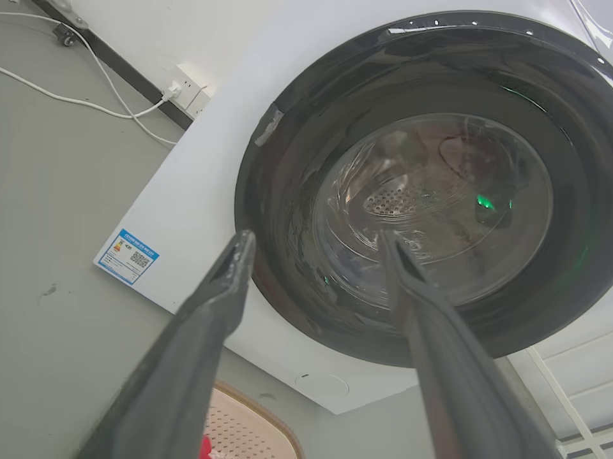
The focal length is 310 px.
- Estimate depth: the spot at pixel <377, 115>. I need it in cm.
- 34.4 centimeters
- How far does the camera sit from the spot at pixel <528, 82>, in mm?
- 292 millimeters
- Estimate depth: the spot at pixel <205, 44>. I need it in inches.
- 36.2 inches
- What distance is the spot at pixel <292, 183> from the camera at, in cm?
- 39.7 centimeters
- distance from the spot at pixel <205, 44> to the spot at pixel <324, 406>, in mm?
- 1051 millimeters
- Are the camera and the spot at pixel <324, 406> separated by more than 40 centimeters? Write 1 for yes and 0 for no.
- 1
